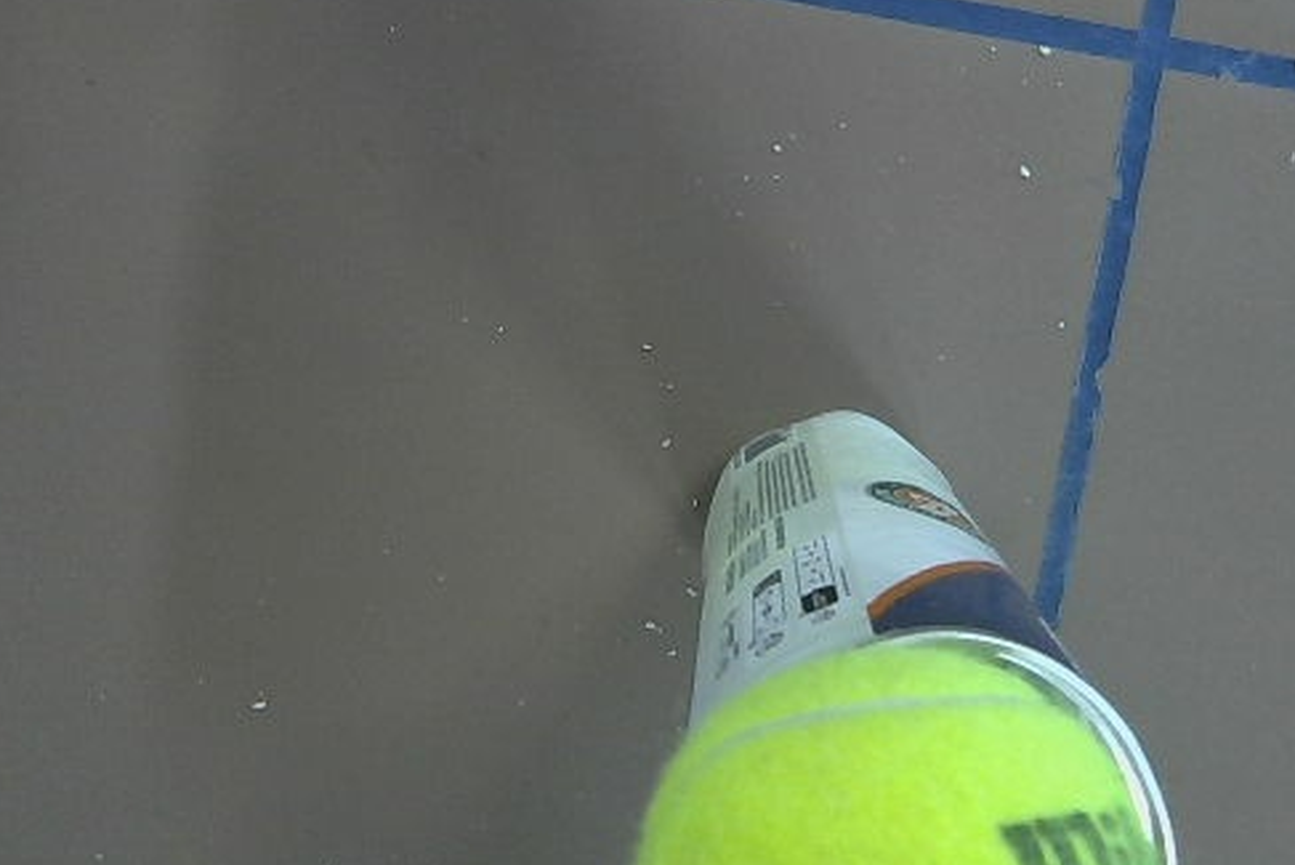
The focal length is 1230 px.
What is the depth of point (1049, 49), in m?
0.383
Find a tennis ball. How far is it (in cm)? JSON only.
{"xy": [881, 778], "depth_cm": 14.9}
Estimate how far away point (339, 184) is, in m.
0.377
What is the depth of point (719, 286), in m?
0.384
